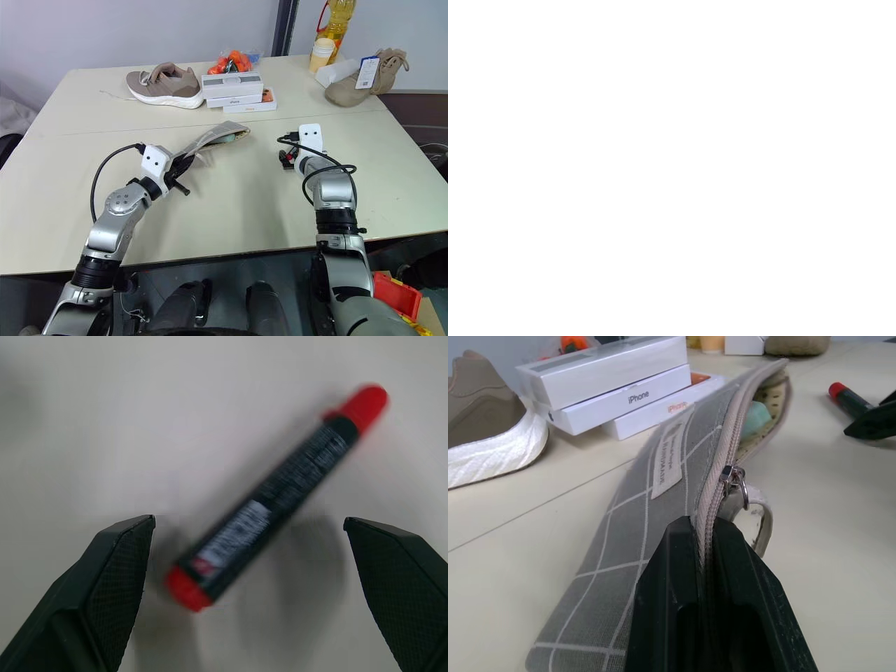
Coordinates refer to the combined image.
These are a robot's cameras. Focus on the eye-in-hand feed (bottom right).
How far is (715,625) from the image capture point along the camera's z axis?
6.9 cm

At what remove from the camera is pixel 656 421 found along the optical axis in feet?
1.104

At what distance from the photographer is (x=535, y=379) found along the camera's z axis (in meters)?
0.263

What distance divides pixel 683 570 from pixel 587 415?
261 millimetres

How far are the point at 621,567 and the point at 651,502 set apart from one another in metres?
0.032

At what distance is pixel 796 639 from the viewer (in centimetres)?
5.6

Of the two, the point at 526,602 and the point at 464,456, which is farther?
the point at 464,456

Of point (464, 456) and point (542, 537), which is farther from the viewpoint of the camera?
point (464, 456)

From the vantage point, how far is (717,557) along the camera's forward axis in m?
0.070

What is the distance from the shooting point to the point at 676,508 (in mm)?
114

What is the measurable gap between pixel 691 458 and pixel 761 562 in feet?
0.215

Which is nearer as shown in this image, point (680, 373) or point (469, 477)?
point (469, 477)

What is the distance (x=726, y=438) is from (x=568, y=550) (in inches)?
5.23

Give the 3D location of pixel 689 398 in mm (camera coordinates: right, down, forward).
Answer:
(23, -135, 356)

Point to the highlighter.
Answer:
(756, 418)

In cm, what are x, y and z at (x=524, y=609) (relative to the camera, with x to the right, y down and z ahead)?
(-7.8, 5.7, 14.7)

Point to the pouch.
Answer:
(658, 539)

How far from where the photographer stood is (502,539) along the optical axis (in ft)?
0.676

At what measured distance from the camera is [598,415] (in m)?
0.292
